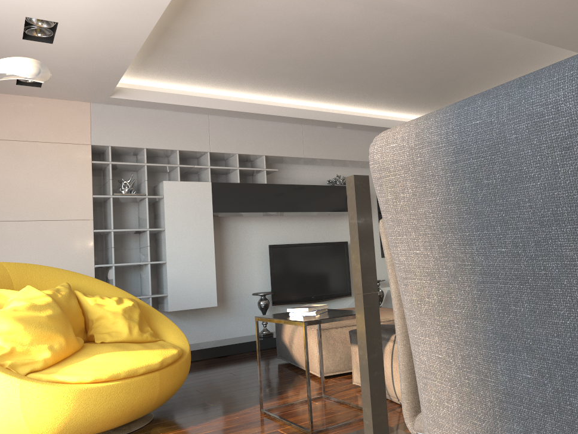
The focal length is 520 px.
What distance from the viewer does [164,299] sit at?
5.36 meters

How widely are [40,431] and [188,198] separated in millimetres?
3087

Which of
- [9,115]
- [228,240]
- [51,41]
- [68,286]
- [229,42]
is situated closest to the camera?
[68,286]

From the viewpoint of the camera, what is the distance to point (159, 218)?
5489 millimetres

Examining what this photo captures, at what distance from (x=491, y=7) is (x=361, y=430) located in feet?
9.23

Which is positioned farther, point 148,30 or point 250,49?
point 250,49

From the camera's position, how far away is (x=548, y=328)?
1.15 ft

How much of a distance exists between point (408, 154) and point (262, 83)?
199 inches

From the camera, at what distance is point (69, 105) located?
198 inches

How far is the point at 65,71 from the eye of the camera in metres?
4.34

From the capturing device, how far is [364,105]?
6.21 metres

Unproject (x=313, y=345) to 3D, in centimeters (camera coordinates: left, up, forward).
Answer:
(-18, -95, 392)

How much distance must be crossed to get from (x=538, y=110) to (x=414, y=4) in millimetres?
3398

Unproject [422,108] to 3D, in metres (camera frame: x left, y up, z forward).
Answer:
(-1.67, 1.36, 6.41)

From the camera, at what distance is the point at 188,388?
4.02 meters

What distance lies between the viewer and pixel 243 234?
20.0ft

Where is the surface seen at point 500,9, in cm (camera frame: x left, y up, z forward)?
(-145, 143, 347)

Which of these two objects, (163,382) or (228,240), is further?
(228,240)

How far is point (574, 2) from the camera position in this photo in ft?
11.1

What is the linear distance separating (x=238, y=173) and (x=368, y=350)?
357 cm

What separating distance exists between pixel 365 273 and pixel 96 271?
3586 millimetres

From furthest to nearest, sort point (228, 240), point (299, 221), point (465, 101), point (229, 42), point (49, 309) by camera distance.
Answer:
point (299, 221) > point (228, 240) > point (229, 42) > point (49, 309) > point (465, 101)

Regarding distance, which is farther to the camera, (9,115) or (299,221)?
(299,221)
